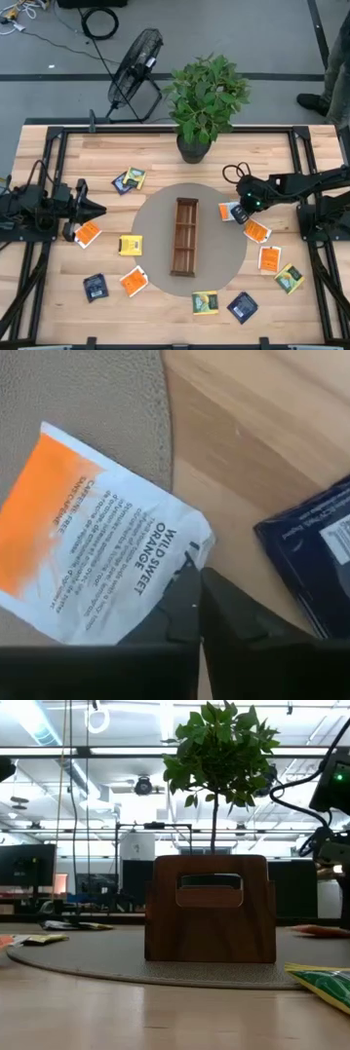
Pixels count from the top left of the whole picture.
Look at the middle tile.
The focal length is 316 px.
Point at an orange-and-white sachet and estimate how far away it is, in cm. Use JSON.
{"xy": [72, 535], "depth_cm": 11.7}
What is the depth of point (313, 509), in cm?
10.1
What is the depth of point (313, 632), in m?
0.10
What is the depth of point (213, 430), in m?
0.11
